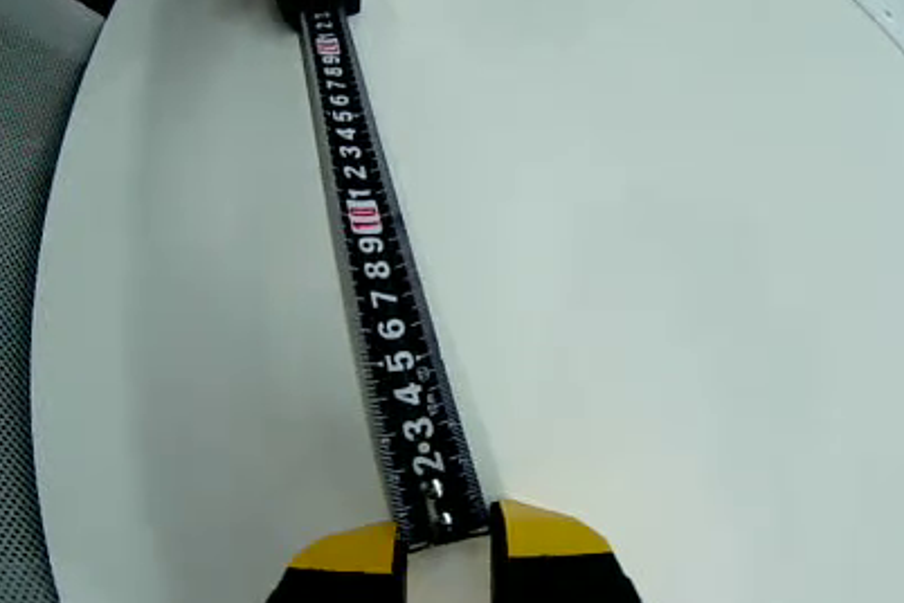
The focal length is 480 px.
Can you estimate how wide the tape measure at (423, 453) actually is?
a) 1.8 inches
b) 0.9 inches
b)
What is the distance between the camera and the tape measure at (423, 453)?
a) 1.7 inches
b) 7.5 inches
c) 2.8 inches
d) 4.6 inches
d)
